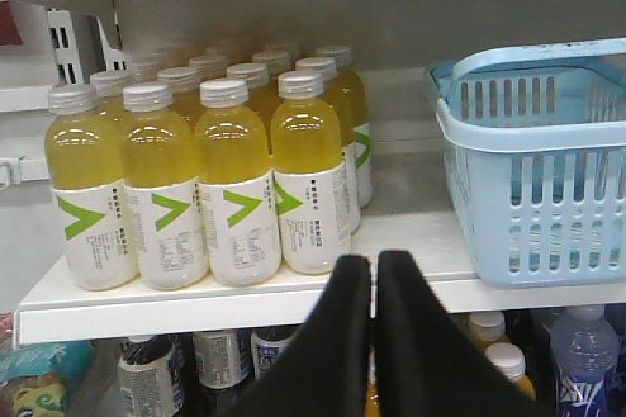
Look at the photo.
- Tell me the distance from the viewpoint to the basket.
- Estimated at 50.2 centimeters.
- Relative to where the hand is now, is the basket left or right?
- Looks like right.
